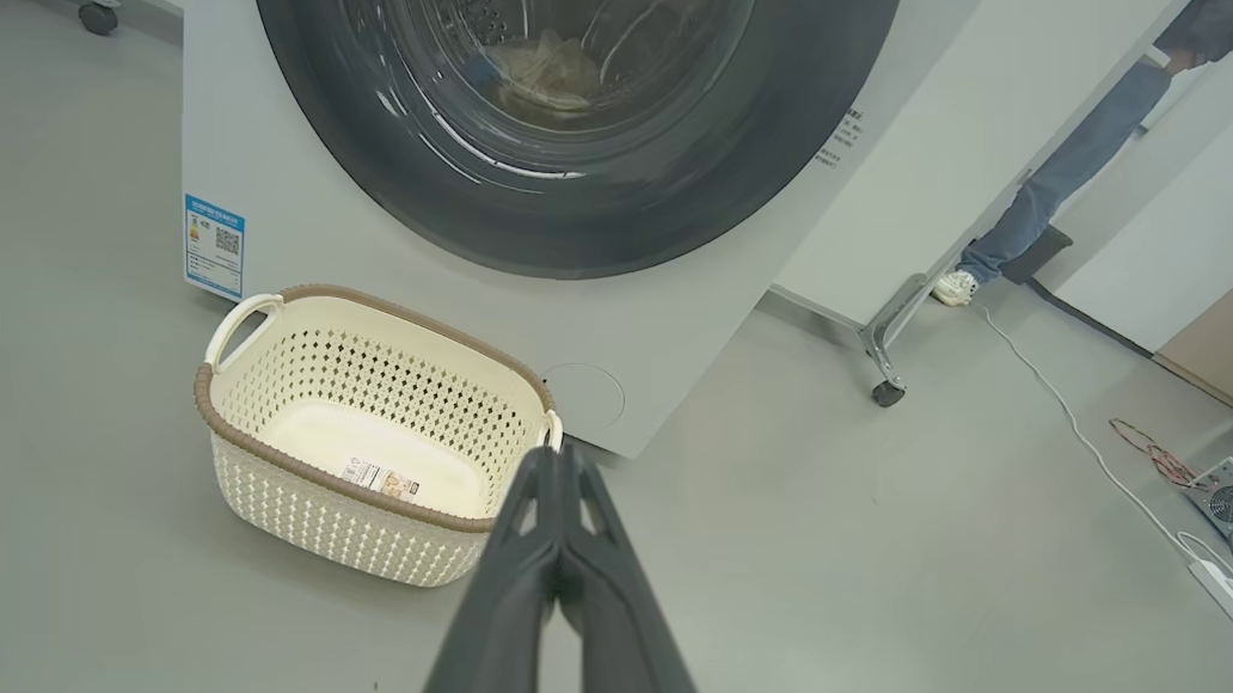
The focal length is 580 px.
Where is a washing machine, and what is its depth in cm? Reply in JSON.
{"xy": [526, 143], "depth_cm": 54.9}
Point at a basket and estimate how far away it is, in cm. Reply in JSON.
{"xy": [378, 418], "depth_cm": 66.1}
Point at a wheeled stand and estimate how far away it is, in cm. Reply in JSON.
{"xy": [96, 12], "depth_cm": 109.5}
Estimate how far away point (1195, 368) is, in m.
3.34
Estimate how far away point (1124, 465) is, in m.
1.66
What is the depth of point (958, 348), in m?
1.81
